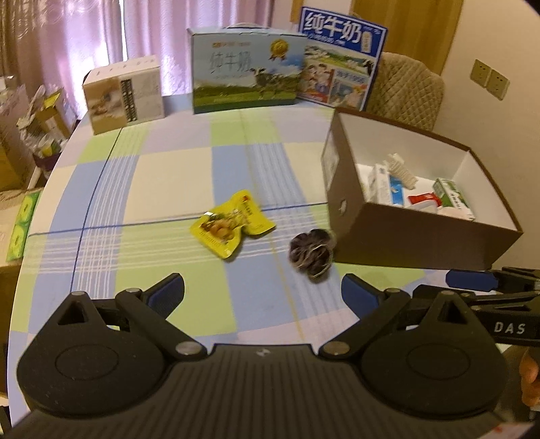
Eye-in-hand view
depth to the spot at column 256, row 210 ... 0.379m
which nearer the dark fuzzy scrunchie located at column 312, row 253 vs the crinkled yellow snack packet located at column 232, row 225 ... The dark fuzzy scrunchie
the open brown cardboard box located at column 421, row 236 depth value ... 0.276m
the spot at column 262, row 8 distance from viewpoint ... 1.056m
the open brown cardboard box located at column 421, row 236 distance from the crinkled yellow snack packet located at column 232, row 225 ... 0.253m
